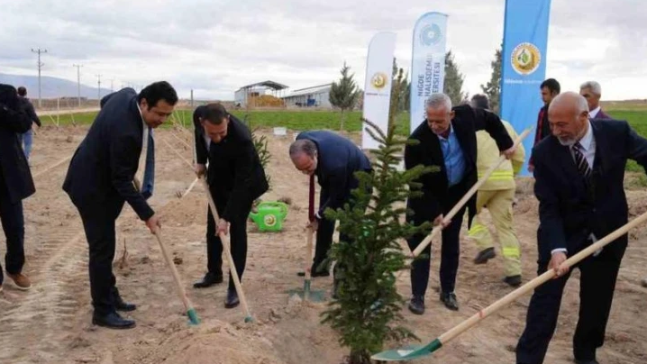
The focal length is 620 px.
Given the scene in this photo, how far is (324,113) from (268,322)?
194ft

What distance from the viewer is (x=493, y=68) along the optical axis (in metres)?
42.1

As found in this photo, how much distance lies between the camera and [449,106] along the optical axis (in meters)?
5.01

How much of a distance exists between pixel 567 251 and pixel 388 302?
3.89 ft

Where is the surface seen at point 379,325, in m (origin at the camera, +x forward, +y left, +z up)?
(3.86, -0.36, -0.91)

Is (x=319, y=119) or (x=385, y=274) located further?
(x=319, y=119)

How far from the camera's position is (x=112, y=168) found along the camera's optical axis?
15.0 ft

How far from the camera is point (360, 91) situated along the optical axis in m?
40.7

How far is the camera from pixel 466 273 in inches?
270

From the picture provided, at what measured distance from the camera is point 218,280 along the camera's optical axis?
6071 millimetres

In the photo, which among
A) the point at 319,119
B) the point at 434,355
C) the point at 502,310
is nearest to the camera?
the point at 434,355

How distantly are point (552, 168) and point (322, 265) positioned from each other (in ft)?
5.24

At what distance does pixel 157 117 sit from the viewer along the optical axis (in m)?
4.69

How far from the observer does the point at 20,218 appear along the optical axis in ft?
18.1

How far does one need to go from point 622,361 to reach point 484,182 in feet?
6.75

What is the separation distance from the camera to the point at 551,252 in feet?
12.5

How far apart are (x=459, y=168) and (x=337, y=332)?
5.93ft

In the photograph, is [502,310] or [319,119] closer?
[502,310]

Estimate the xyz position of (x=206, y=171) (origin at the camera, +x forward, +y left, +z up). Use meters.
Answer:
(5.64, 1.05, 0.09)

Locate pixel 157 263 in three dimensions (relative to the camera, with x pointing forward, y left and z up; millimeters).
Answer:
(6863, 1837, -905)

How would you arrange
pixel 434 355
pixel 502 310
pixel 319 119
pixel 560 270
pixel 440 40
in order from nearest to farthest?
pixel 560 270 → pixel 434 355 → pixel 502 310 → pixel 440 40 → pixel 319 119

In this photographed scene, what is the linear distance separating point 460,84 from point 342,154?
46.8 metres
